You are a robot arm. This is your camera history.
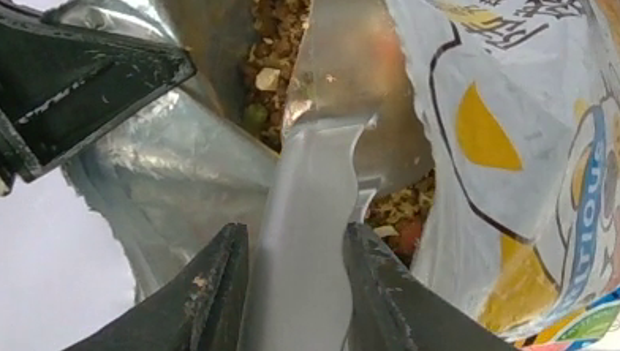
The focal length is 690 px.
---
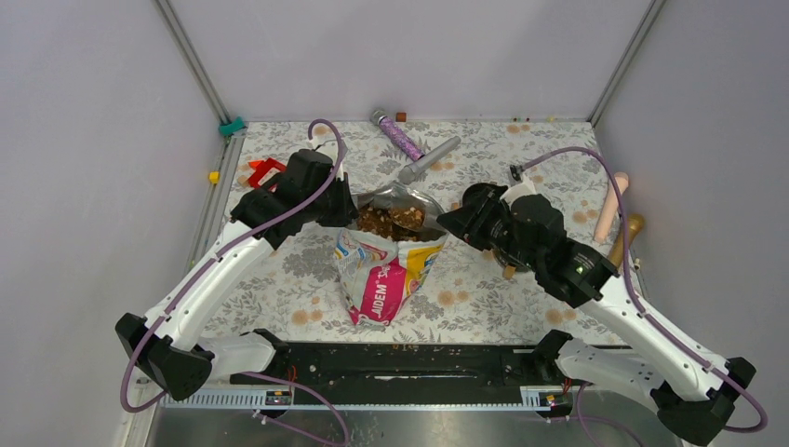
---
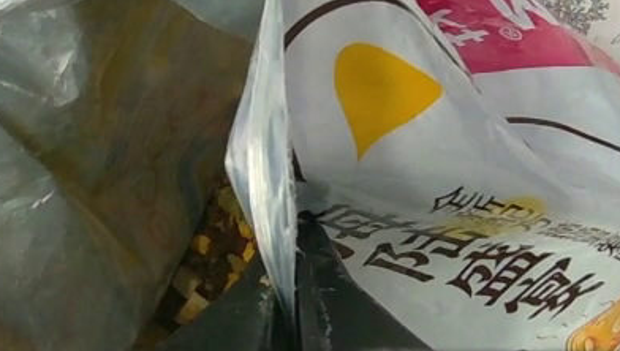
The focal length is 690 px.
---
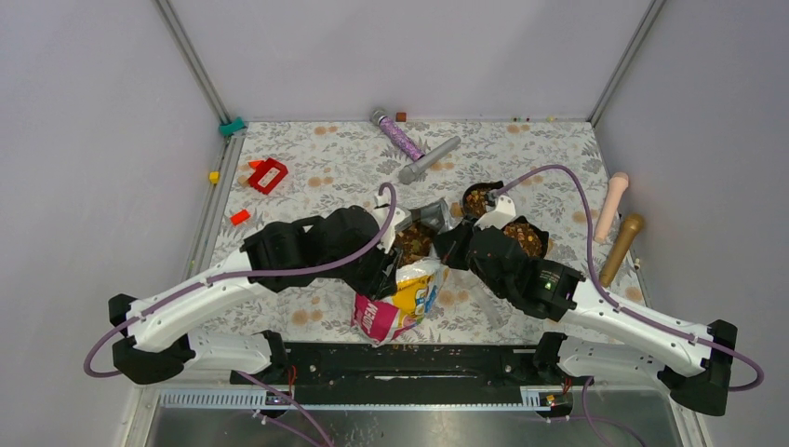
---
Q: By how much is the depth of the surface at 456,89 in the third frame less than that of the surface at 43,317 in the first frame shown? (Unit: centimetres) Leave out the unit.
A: 65.3
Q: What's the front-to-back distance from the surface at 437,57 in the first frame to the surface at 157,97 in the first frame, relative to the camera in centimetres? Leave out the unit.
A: 12.9
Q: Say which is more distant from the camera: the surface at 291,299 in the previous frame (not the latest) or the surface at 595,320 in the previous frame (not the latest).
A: surface at 595,320 in the previous frame (not the latest)
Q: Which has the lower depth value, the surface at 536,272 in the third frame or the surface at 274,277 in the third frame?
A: surface at 274,277 in the third frame
